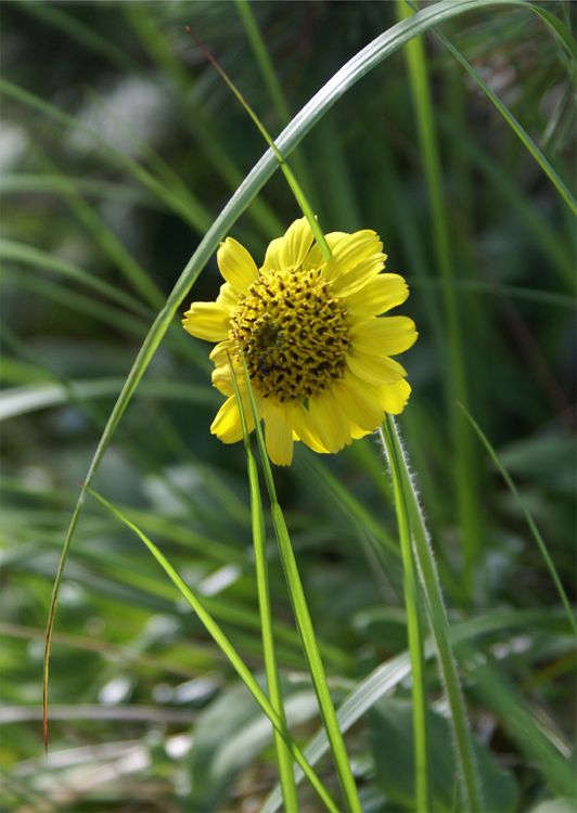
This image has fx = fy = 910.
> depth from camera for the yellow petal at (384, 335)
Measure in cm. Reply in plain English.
In this image, the depth of the yellow petal at (384, 335) is roughly 15 cm.
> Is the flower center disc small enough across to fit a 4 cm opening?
yes
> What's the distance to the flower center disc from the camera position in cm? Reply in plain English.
The image puts the flower center disc at a depth of 16 cm.
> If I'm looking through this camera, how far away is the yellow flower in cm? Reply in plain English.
The yellow flower is at a depth of 16 cm.
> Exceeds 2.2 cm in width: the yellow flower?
yes
